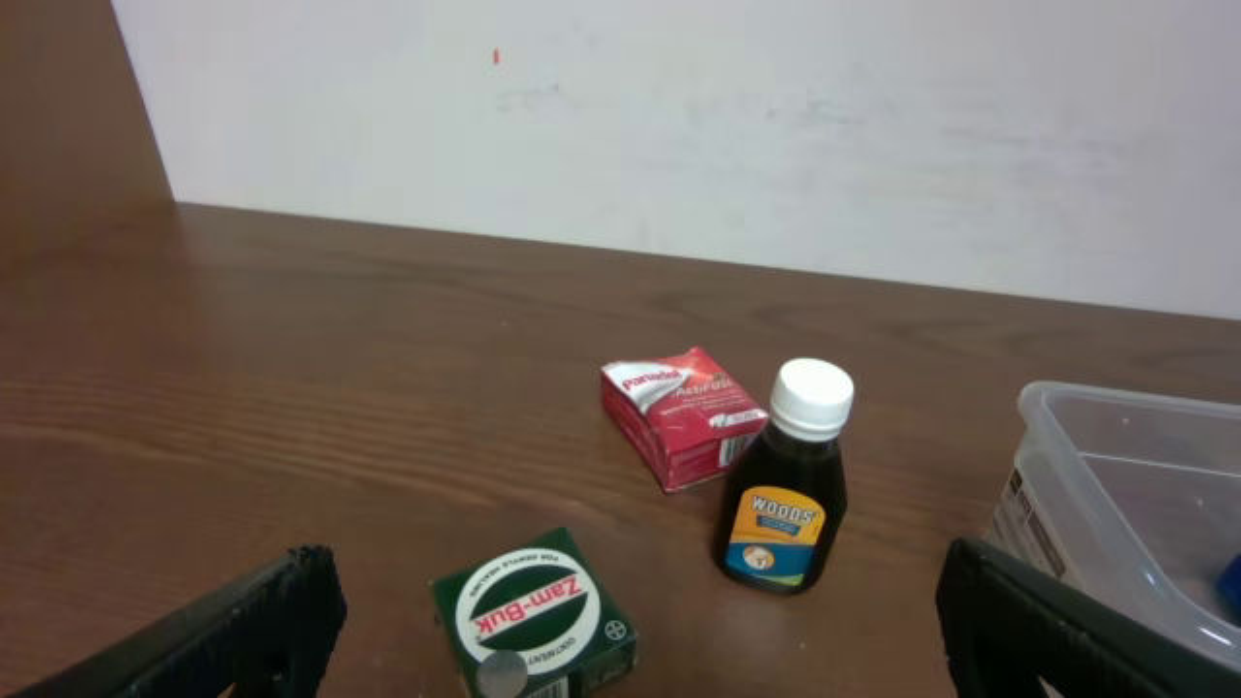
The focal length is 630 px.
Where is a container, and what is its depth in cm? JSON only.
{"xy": [1117, 532], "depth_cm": 20.2}
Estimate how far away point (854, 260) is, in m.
0.59
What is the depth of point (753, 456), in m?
0.26
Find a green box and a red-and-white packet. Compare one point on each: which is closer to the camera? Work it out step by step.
Green box: at (536, 627), depth ~ 24.0 cm
Red-and-white packet: at (687, 415), depth ~ 34.3 cm
Compare the depths: 24.0 < 34.3
Closer: green box
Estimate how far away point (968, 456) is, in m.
0.39
